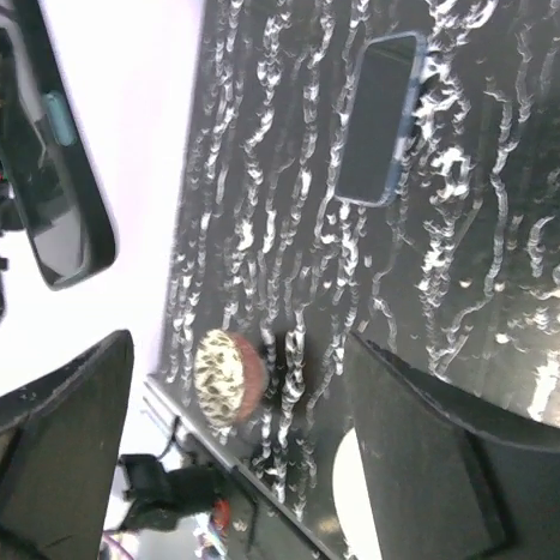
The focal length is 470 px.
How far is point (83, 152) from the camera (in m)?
0.160
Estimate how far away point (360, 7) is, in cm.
46.9
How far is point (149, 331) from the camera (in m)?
0.896
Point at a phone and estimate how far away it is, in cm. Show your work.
Location: (391, 61)
Edge pixels: (364, 204), (396, 34)
Apparent size = √((396 − 364)² + (204 − 34)²) = 173 px
Real size ≈ 15.7 cm
Depth = focal length × real size / apparent size = 470 × 15.7 / 173 = 42.7 cm
